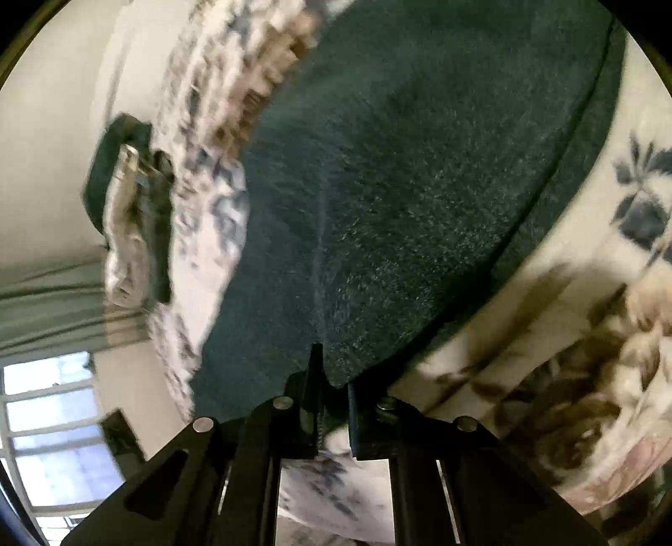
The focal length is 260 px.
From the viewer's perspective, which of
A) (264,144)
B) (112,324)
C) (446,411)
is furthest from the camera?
(112,324)

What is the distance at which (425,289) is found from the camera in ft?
0.276

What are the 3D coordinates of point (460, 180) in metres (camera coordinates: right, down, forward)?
(0.041, -0.033, 0.070)

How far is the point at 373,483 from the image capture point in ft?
0.443

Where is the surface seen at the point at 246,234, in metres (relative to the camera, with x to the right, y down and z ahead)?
(-0.060, -0.035, 0.172)

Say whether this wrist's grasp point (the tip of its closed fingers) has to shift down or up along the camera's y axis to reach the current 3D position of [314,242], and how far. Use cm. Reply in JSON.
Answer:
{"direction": "up", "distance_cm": 5.6}

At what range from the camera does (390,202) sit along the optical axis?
8.7 centimetres

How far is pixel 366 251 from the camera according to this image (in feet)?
0.310

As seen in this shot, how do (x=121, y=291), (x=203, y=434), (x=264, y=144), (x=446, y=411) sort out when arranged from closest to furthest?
(x=203, y=434), (x=446, y=411), (x=264, y=144), (x=121, y=291)

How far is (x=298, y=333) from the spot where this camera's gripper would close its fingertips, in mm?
25

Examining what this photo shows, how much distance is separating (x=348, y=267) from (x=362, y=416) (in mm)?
54

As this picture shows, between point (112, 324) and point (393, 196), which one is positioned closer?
point (393, 196)

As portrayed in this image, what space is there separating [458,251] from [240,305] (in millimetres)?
160

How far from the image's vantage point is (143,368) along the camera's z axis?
1225 mm

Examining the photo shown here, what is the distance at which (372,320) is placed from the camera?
94 mm

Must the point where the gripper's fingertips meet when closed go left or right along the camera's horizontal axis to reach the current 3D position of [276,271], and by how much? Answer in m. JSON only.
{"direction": "left", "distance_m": 0.034}

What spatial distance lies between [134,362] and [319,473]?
1636 millimetres

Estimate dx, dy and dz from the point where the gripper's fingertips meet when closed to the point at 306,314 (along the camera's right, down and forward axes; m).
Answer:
(-0.015, -0.021, 0.004)

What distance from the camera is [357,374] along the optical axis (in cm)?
9.5

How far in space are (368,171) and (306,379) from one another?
0.082 m

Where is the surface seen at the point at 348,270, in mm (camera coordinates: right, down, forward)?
(6, -6, 99)

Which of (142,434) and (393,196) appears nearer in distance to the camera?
(393,196)

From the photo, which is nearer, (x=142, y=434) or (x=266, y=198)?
(x=266, y=198)

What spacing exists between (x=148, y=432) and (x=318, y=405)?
142.4cm

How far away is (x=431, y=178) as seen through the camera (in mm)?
77

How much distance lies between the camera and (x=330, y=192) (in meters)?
0.104

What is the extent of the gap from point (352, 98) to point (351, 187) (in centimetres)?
4.2
